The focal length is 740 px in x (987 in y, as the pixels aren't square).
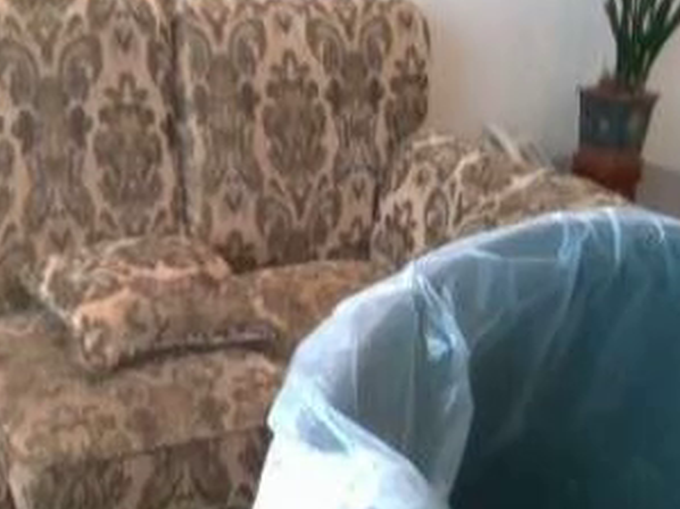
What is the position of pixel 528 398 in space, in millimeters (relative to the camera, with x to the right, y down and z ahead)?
(64, 38, 262)

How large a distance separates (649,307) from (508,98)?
2.611 m

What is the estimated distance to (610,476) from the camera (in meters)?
0.274

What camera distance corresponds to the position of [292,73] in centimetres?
194.1

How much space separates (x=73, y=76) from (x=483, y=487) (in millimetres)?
1581

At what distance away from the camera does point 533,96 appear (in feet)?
9.412

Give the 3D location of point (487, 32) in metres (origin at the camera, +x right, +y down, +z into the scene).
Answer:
(0.485, -0.555, 2.685)

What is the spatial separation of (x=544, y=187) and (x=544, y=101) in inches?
46.71

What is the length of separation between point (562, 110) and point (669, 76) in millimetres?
646

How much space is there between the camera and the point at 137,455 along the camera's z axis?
118.0 centimetres

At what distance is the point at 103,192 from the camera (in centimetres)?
169.6

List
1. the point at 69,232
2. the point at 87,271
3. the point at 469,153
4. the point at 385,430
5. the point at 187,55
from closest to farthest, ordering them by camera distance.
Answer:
1. the point at 385,430
2. the point at 87,271
3. the point at 69,232
4. the point at 187,55
5. the point at 469,153

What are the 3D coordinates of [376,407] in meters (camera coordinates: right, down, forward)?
(0.010, 0.034, 0.222)

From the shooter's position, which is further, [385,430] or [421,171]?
[421,171]

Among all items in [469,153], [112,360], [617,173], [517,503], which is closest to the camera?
[517,503]

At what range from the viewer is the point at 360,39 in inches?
80.48

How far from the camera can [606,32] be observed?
2996 millimetres

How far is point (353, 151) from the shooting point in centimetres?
204.6

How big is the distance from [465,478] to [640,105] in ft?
8.823

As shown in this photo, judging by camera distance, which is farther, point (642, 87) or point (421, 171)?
point (642, 87)

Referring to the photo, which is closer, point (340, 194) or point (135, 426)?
point (135, 426)

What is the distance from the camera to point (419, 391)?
0.761 feet

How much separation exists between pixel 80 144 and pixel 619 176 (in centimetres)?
184.4
